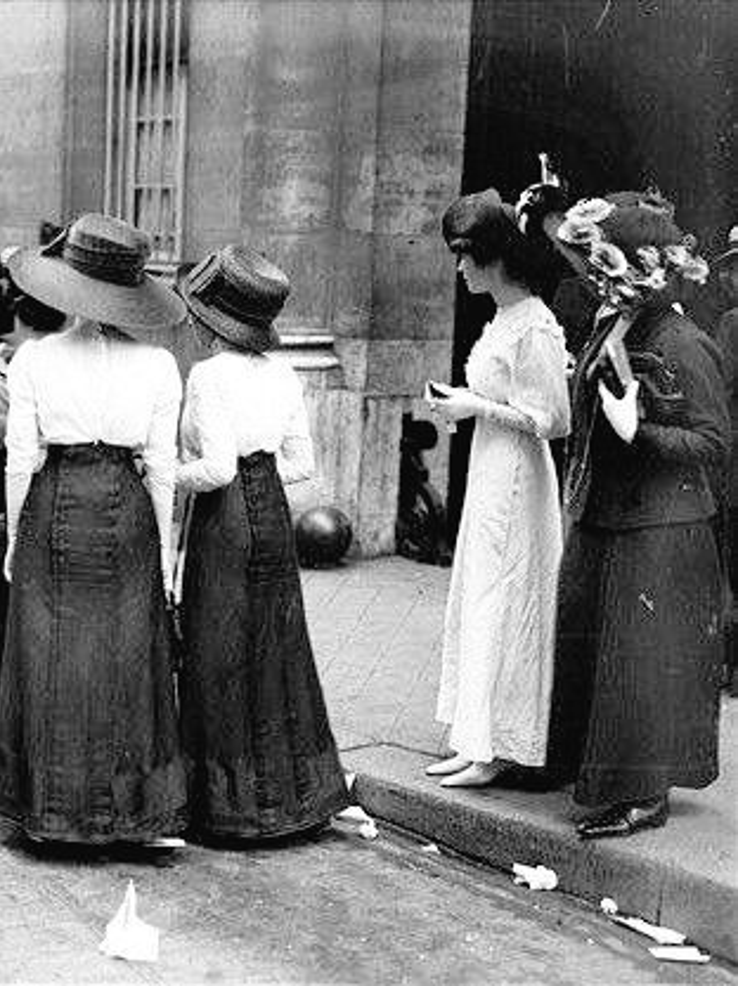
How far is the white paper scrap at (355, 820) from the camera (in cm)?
638.3
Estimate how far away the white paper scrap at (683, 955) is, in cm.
521.1
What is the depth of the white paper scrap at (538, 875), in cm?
578.5
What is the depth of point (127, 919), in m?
5.012
